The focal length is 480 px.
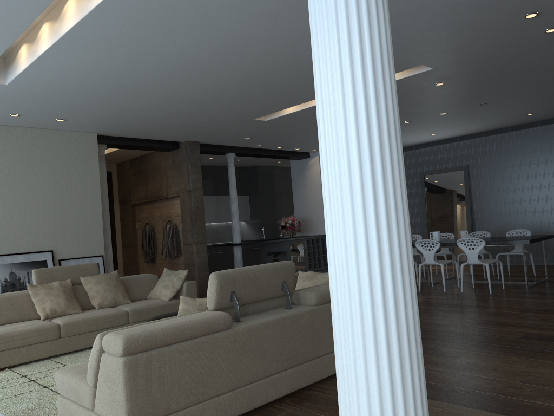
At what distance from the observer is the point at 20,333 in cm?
486

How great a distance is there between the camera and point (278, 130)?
8.92 metres

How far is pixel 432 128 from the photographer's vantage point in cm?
990

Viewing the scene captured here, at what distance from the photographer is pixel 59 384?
313 cm

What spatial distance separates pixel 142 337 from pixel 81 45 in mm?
2982

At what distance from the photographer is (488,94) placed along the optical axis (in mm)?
7419

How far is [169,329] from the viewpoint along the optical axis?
2741 mm

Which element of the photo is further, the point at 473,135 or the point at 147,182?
the point at 473,135

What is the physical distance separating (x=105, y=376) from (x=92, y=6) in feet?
8.97

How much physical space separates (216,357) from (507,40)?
4.47 metres

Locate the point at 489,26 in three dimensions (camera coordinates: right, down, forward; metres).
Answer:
(2.08, -1.77, 4.69)

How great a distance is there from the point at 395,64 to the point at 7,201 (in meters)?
5.64

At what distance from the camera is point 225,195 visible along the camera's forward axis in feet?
43.2

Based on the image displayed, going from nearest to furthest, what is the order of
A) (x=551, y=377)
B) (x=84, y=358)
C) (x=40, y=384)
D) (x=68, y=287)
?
(x=551, y=377) → (x=40, y=384) → (x=84, y=358) → (x=68, y=287)

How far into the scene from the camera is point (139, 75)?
5.27 meters

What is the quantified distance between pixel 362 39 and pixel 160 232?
9.60m

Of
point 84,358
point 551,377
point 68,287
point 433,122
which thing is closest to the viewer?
point 551,377

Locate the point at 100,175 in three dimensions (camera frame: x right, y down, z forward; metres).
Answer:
(-3.07, -0.56, 8.35)

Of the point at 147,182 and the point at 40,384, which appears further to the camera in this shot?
the point at 147,182

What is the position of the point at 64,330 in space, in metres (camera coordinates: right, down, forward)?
(-2.28, 1.32, 5.16)

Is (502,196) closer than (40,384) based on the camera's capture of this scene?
No

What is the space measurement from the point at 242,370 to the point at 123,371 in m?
0.82

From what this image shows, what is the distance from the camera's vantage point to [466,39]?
4994 mm
